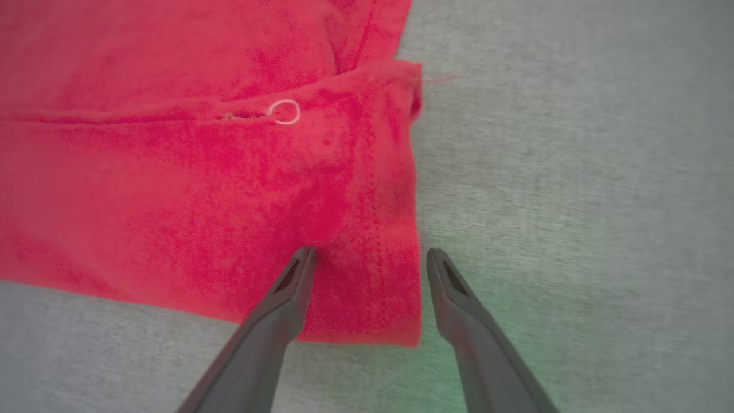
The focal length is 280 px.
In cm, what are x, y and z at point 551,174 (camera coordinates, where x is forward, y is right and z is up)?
(11.6, 7.7, 1.3)

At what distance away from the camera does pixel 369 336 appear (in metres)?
0.11

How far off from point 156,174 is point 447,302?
12.4 centimetres

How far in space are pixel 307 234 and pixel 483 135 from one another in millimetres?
85

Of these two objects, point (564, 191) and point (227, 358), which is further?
point (564, 191)

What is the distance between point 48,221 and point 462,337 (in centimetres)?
17.2

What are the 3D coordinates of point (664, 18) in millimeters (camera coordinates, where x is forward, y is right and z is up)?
(132, 151, 95)

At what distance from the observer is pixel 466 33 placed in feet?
0.43

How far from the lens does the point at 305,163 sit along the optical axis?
113 millimetres

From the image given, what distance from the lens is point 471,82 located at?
0.13 meters

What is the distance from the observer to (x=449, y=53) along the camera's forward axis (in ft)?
0.43

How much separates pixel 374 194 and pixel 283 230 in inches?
1.57

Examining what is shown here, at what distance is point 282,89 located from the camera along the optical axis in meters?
0.12

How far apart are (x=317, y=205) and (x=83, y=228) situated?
10.1 centimetres

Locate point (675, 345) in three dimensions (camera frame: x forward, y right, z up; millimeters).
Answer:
(106, 123, -55)

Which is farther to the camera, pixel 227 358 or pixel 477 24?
pixel 477 24

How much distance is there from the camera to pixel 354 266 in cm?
10.7

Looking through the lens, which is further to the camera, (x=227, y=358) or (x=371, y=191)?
(x=371, y=191)

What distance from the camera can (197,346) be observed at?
0.11 meters

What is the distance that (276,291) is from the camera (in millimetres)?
83

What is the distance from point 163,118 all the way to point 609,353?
20.5 centimetres
